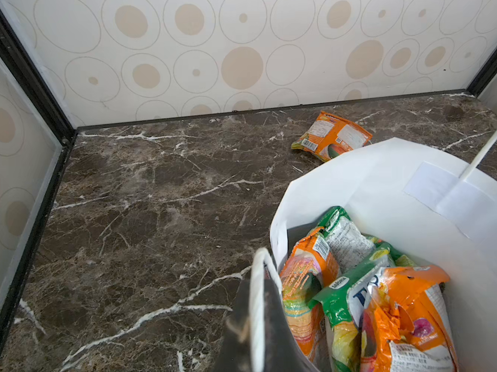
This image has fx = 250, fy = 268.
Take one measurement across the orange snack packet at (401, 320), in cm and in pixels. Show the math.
Real span ≈ 6.9 cm
Opposite edges: (362, 320), (447, 320)
Apparent span = 447 - 362 = 85 px
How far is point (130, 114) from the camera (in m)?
0.630
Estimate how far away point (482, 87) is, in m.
0.797
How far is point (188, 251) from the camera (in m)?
0.419
